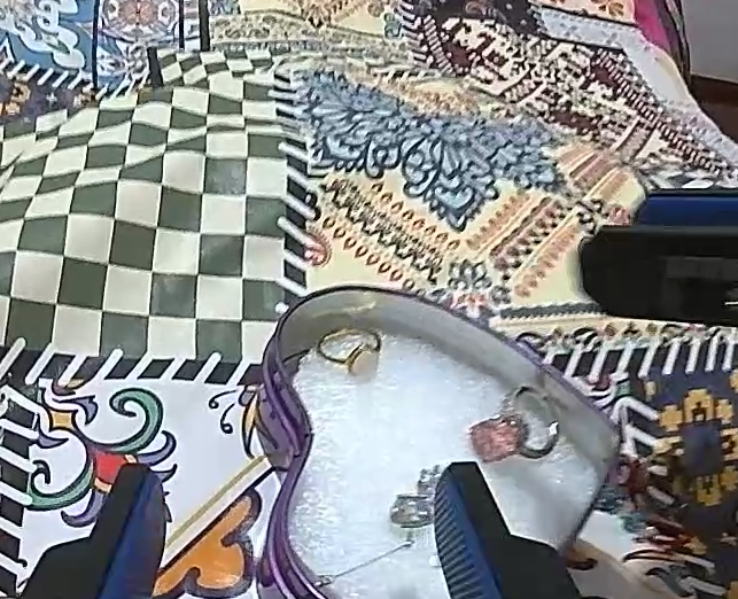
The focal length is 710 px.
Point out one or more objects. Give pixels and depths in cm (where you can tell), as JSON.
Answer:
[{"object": "patchwork bedspread", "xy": [25, 243], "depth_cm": 19.5}, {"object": "pink-stone pendant ring", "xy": [513, 433]}, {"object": "gold ring", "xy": [349, 349]}, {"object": "thin silver chain", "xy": [393, 542]}]

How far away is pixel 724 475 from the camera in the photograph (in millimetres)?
230

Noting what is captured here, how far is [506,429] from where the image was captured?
0.190 metres

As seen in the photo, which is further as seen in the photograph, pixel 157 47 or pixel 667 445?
pixel 157 47

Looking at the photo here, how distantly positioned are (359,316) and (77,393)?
0.282 ft

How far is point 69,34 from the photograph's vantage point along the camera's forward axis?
431 millimetres

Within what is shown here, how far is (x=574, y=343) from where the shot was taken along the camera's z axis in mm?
236

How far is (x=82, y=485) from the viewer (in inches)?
6.73

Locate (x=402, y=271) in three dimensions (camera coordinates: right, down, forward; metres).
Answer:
(0.011, -0.010, 0.241)

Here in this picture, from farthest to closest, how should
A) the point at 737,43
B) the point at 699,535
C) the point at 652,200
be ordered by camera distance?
the point at 737,43 → the point at 699,535 → the point at 652,200

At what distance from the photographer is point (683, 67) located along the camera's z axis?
57.36 inches

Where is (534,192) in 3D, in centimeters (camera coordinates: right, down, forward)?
(6.6, -4.2, 27.1)

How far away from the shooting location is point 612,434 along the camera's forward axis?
7.31 inches

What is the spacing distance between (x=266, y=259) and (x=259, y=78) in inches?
4.30

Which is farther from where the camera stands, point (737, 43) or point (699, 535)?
point (737, 43)

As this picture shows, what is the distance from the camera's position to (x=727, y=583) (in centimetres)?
19.2

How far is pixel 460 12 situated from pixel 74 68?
0.337m

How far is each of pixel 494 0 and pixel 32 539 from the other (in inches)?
23.74
